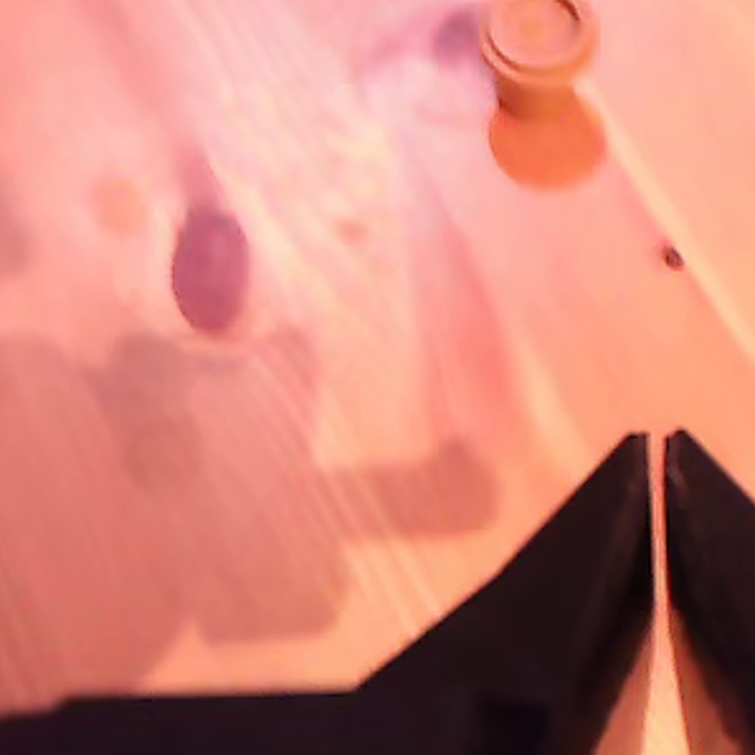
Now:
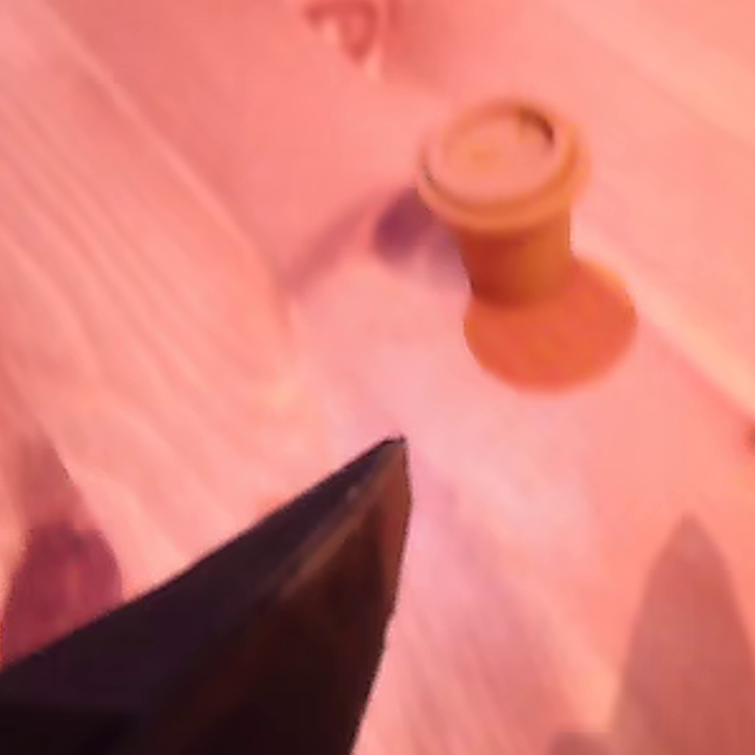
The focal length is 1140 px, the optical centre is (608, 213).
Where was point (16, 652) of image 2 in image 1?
[184, 288]
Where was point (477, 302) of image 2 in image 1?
[499, 110]
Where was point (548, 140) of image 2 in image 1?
[575, 26]
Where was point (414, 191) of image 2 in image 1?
[470, 21]
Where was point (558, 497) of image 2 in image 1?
[532, 261]
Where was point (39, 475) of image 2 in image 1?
[192, 167]
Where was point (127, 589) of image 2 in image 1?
[256, 262]
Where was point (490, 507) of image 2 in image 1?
[488, 258]
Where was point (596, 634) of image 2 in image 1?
[540, 350]
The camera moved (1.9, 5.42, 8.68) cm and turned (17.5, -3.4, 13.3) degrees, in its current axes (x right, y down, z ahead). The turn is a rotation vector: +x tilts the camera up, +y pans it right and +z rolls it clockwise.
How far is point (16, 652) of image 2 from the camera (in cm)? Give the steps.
Same point in image 1: (184, 288)
Lens distortion: small
Without the rotation = (184, 288) rotated by (-17.5, 3.4, -13.3) degrees = (300, 746)
Parallax in x = 300 - 16 = 284 px
Pixels from centre = 300 - 608 = -308 px
Depth = (focal length * move right - pixels from centre * move ahead) / parallax = (1140 * 1.9 - (-308) * 8.68) / 284 = (2166 - (-2673.44)) / 284 = 4839.44 / 284 = 17.0 cm
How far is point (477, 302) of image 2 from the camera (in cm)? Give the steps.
Same point in image 1: (499, 110)
Lens distortion: small
Without the rotation = (499, 110) rotated by (-17.5, 3.4, -13.3) degrees = (585, 480)
Parallax in y = 480 - 302 = 178 px
Pixels from centre = 480 - 213 = 267 px
Depth = (focal length * move down - pixels from centre * move ahead) / parallax = (1140 * 5.42 - 267 * 8.68) / 178 = (6178.8 - 2317.56) / 178 = 3861.24 / 178 = 21.7 cm
